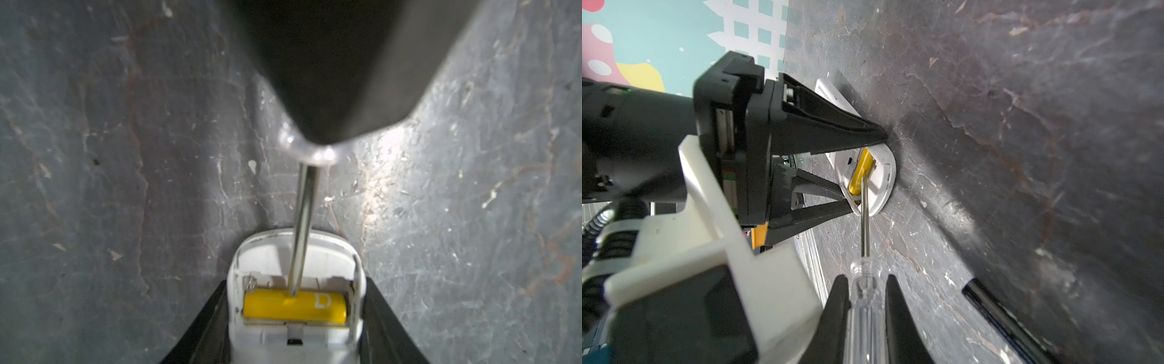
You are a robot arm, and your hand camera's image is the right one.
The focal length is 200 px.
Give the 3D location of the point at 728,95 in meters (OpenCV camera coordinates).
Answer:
(-0.057, -0.030, 0.083)

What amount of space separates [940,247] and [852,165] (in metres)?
0.086

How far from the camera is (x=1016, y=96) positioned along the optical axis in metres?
0.080

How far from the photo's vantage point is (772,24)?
0.508 meters

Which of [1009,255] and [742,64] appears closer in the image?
[1009,255]

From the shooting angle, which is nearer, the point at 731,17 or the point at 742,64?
the point at 742,64

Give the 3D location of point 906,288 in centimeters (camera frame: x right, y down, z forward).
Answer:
(2.6, 7.2, 13.8)

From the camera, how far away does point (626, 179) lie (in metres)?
0.095

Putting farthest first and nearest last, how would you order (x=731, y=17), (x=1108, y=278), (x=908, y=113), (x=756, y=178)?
(x=731, y=17), (x=908, y=113), (x=756, y=178), (x=1108, y=278)

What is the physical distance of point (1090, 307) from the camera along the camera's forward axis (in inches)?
2.55

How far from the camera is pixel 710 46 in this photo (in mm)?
493

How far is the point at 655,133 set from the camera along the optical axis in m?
0.095

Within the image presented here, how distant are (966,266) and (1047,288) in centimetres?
3.2

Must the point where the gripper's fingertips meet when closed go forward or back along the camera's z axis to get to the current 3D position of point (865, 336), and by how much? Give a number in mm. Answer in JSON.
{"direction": "back", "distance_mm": 29}

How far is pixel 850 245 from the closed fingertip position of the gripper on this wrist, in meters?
0.119

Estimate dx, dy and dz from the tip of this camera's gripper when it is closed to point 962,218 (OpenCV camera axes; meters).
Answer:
(0.048, -0.030, 0.007)

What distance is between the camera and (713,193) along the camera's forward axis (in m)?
0.077

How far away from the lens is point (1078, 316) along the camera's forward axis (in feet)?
0.220

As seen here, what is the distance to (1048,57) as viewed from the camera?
0.071m

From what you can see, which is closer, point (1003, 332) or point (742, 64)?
point (1003, 332)

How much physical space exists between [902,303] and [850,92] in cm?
17.6

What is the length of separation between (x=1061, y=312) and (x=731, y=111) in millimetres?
147

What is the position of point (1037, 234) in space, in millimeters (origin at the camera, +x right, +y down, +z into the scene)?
(63, 21, 76)

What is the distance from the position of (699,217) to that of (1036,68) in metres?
0.144

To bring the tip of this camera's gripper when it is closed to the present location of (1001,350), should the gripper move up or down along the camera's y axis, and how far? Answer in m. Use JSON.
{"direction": "down", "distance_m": 0.021}

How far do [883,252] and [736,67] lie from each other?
0.469 ft

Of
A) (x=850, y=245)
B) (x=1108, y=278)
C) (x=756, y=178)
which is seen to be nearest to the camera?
(x=1108, y=278)
